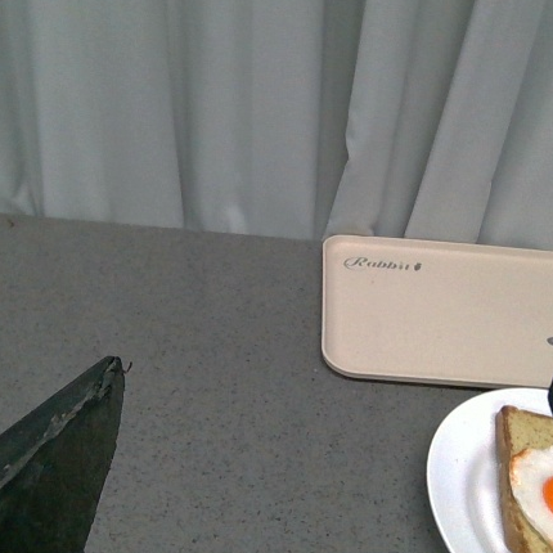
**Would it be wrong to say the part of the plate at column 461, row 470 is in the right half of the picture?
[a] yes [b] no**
[b]

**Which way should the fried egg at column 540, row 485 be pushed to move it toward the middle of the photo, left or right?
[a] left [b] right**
[a]

